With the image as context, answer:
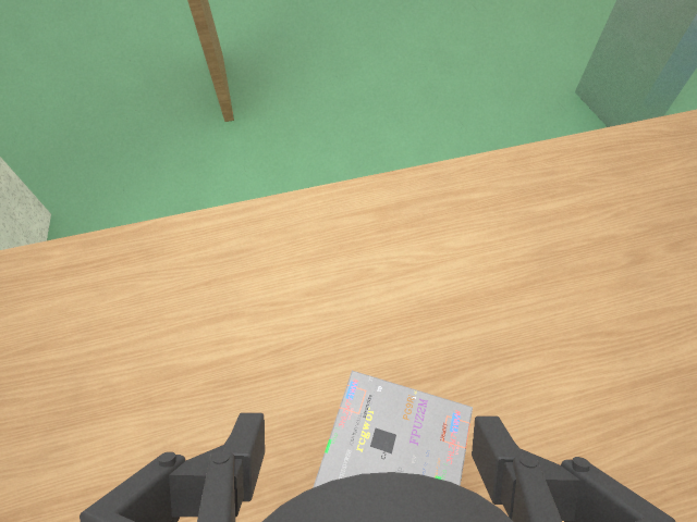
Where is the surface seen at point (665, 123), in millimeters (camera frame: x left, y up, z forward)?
(-371, 161, 508)

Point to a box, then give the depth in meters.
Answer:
[395,433], 0.244 meters

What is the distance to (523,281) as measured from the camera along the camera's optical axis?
39.0cm

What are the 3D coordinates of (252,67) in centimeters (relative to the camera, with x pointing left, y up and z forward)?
(38.3, 76.8, 173.0)

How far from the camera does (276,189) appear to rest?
1.346m

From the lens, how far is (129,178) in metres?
1.387

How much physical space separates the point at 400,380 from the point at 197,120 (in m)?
1.466

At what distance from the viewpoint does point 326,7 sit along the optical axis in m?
2.000

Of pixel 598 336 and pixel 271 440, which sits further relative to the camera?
pixel 598 336

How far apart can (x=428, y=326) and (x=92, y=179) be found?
1388 millimetres

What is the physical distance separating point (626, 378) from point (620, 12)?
1.439 m

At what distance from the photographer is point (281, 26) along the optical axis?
1908mm

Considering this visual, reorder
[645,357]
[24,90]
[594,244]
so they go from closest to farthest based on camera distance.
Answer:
1. [645,357]
2. [594,244]
3. [24,90]

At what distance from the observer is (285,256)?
412 mm

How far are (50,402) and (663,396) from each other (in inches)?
18.45

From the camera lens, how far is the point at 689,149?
18.99 inches

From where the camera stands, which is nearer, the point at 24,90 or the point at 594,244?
the point at 594,244

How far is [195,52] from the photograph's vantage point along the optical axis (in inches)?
70.99
